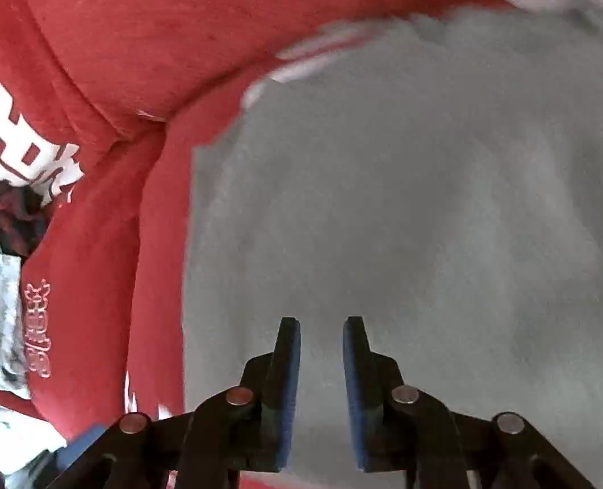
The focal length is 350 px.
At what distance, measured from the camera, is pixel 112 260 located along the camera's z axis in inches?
13.73

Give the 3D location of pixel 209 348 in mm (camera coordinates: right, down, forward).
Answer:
(-51, 57, 182)

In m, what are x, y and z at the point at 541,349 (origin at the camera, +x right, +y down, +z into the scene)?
(0.084, 0.037, 0.097)

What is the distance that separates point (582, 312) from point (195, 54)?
11.81 inches

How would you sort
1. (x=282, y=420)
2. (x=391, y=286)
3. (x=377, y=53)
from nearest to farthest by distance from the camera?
(x=282, y=420) → (x=391, y=286) → (x=377, y=53)

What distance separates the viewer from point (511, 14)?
0.13 meters

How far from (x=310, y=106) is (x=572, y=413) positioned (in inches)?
7.48

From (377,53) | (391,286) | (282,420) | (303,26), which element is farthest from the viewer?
(303,26)

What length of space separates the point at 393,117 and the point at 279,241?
80mm

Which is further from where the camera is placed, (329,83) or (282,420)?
(329,83)

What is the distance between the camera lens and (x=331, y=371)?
5.61 inches

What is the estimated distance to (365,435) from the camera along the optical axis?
0.07 meters

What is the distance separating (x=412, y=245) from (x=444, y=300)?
0.084 ft

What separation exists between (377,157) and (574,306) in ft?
0.34

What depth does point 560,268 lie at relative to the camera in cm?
10.0

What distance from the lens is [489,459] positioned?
6.1 centimetres

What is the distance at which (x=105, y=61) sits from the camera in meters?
0.24

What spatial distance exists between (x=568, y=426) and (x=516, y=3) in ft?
0.71

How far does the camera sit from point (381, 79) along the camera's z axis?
0.16 m

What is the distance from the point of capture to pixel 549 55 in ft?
0.38

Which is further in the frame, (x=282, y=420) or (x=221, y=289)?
(x=221, y=289)

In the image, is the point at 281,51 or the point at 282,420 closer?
the point at 282,420

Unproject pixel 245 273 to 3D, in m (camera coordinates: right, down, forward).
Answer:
(-0.029, 0.015, 0.176)
